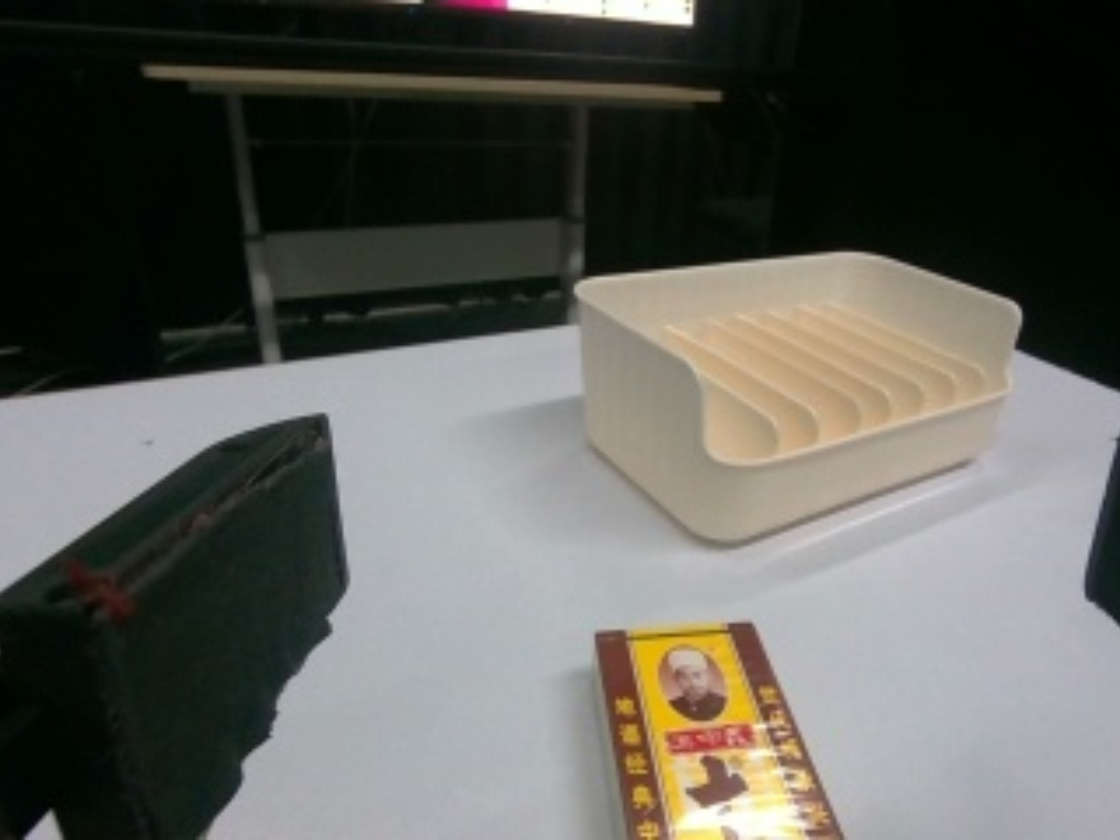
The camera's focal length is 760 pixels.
the depth move for the box at (708,750) to reach the cream slotted tray at (796,376), relative to the camera, is farther
Considering only the image's vertical axis, the way the box at (708,750) lies from the cream slotted tray at (796,376) is down.
To sit at the horizontal centre of the frame, the cream slotted tray at (796,376) should move left.
